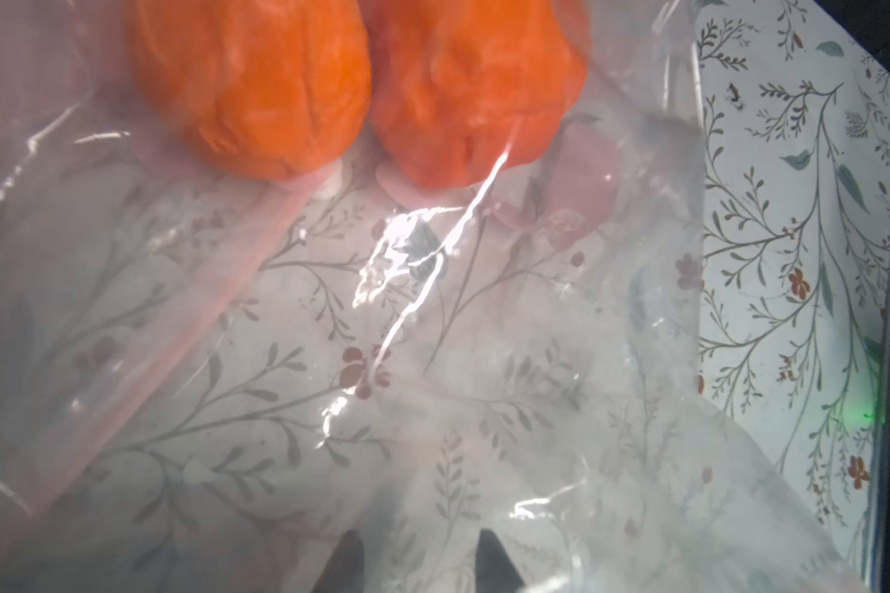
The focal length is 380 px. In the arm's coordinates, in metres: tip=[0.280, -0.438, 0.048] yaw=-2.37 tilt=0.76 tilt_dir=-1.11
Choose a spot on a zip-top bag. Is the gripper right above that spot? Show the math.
Zip-top bag: at (490, 379)
Going straight down, the gripper lands at: (391, 523)
Offset right in the image ≈ 0.038 m
Offset up in the image ≈ 0.045 m
Image right, in the arm's axes = (cos(yaw), sin(yaw)) = (cos(-2.37), sin(-2.37)) = (-0.717, -0.697)
Image up, in the arm's axes = (-sin(yaw), cos(yaw)) = (0.697, -0.717)
Move = offset right × image right + offset up × image up = 0.038 × (-0.717, -0.697) + 0.045 × (0.697, -0.717) = (0.004, -0.059) m
Target = tip + move = (0.280, -0.438) + (0.004, -0.059) = (0.284, -0.497) m
Distance to move = √(0.004² + (-0.059)²) = 0.059 m
Lined up (within 0.02 m)? 0.059 ≥ 0.02, so no
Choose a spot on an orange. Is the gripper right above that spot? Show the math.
Orange: at (252, 87)
Going straight down, the gripper lands at: (391, 523)
Offset right in the image ≈ -0.045 m
Offset up in the image ≈ 0.098 m
Image right, in the arm's axes = (cos(yaw), sin(yaw)) = (cos(-2.37), sin(-2.37)) = (-0.717, -0.697)
Image up, in the arm's axes = (-sin(yaw), cos(yaw)) = (0.697, -0.717)
Move = offset right × image right + offset up × image up = -0.045 × (-0.717, -0.697) + 0.098 × (0.697, -0.717) = (0.101, -0.039) m
Target = tip + move = (0.280, -0.438) + (0.101, -0.039) = (0.381, -0.477) m
Distance to move = √(0.101² + (-0.039)²) = 0.108 m
Lined up (within 0.02 m)? 0.108 ≥ 0.02, so no
